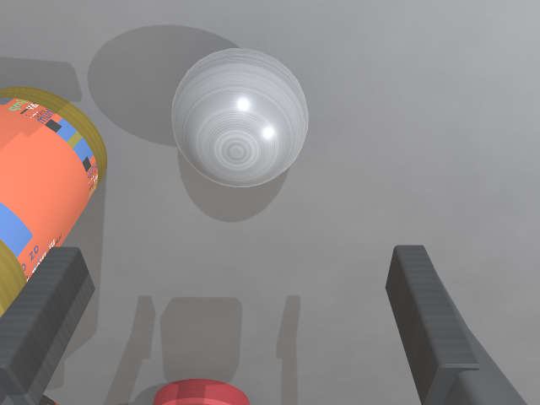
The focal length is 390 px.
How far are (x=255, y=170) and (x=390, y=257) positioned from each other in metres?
0.144

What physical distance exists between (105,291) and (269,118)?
0.199m

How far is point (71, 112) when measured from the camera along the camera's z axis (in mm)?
192

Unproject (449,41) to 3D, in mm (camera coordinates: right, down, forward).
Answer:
(83, -74, 181)

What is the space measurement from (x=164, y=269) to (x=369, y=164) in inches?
5.93

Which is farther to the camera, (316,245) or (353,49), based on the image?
(316,245)

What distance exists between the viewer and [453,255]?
0.259 meters

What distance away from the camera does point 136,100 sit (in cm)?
19.6

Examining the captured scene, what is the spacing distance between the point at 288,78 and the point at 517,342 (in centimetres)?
29.9

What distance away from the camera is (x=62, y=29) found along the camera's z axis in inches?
6.95

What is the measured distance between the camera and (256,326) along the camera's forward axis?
11.87 inches

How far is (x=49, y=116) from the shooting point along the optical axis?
0.179m

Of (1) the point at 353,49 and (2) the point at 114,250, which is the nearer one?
(1) the point at 353,49

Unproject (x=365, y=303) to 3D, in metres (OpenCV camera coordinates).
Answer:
(0.070, 0.074, 0.287)

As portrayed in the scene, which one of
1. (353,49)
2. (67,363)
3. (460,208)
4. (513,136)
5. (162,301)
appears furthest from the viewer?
(67,363)

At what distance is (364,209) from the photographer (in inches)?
9.32

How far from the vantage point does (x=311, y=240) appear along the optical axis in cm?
25.1
